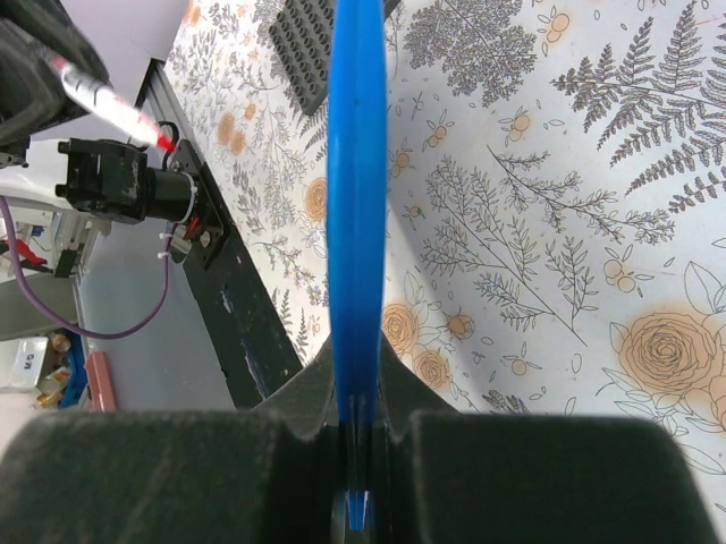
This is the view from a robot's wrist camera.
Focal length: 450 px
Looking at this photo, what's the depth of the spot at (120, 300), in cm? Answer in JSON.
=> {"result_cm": 77.2}
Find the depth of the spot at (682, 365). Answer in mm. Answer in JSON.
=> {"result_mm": 208}
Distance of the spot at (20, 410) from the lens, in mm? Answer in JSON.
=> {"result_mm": 2048}
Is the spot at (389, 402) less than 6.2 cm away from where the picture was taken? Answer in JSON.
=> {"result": false}
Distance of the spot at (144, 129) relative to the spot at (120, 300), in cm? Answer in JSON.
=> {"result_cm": 73.6}
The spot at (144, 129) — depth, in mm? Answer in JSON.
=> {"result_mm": 134}
